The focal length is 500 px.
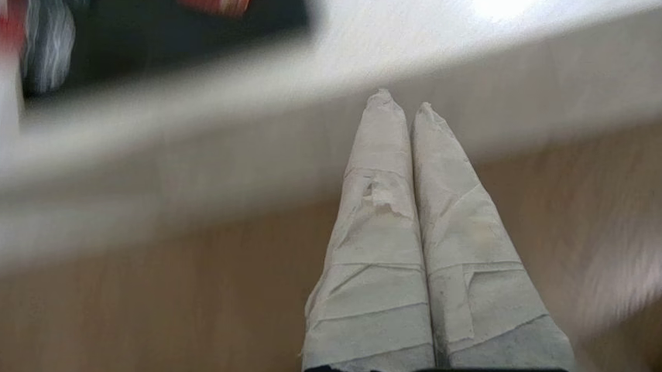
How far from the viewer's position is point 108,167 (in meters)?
0.575

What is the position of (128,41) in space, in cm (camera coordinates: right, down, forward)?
(-23.2, -16.7, 58.2)

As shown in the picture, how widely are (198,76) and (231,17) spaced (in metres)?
0.074

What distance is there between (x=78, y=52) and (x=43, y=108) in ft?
0.259

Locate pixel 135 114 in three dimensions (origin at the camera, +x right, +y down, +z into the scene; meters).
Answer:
(-0.219, -0.081, 0.571)

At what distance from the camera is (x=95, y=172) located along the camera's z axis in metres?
0.579

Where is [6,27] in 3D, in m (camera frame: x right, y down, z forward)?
(-0.408, -0.201, 0.641)

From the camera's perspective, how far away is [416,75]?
0.470m

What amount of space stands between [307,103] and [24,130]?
363 mm

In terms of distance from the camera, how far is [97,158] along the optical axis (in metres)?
0.580

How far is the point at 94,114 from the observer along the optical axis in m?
0.589

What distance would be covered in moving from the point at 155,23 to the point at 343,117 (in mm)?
256

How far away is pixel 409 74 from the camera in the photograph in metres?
0.472

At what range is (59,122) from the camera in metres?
0.603

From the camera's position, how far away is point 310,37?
51.0 cm

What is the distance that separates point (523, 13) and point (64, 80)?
52.0 centimetres

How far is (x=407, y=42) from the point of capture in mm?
476
